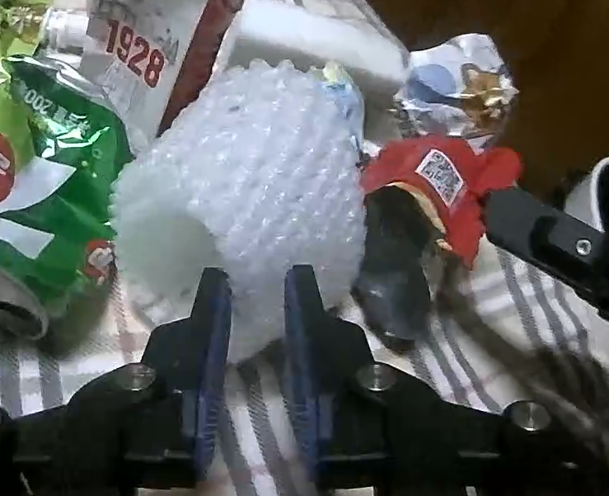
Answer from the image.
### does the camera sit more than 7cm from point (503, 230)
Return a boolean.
true

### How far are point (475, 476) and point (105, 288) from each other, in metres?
0.133m

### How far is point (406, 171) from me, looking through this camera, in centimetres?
15.7cm

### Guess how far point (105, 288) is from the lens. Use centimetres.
16.4cm

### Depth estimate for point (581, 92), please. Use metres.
0.611m

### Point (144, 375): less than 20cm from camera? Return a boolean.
true

